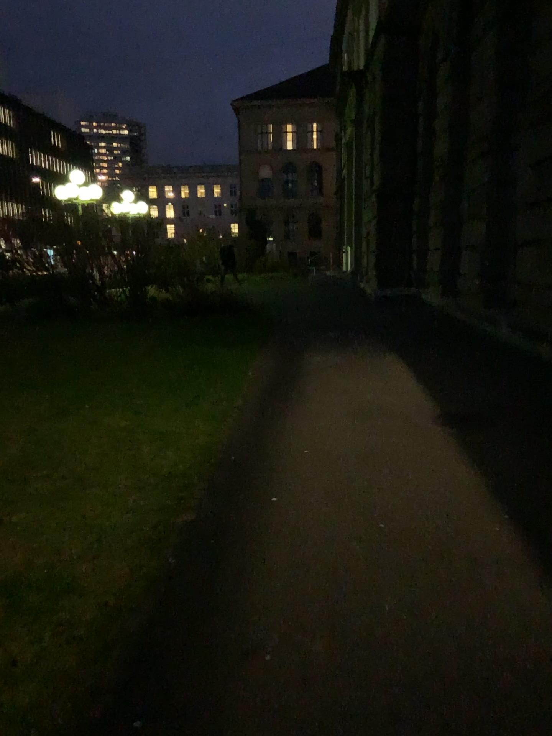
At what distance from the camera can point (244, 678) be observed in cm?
212

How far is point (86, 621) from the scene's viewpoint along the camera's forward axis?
8.00 feet

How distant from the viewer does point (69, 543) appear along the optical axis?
304 cm

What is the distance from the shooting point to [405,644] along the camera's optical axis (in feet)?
7.43

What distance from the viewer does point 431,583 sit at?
2645 millimetres

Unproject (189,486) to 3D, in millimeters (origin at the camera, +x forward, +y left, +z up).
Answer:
(3766, 525, -778)

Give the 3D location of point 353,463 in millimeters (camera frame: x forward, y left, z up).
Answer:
(4059, -525, -685)

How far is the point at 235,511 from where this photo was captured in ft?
11.2

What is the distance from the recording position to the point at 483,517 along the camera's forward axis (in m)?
3.21

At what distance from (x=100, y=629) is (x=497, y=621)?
1.55 metres

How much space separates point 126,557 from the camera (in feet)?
9.60

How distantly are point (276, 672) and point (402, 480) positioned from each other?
183cm

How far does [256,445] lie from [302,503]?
101 cm

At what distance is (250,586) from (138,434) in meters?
2.23

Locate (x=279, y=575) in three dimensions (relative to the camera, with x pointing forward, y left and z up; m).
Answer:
(2.75, -0.02, -0.97)

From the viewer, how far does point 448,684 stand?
2.06m
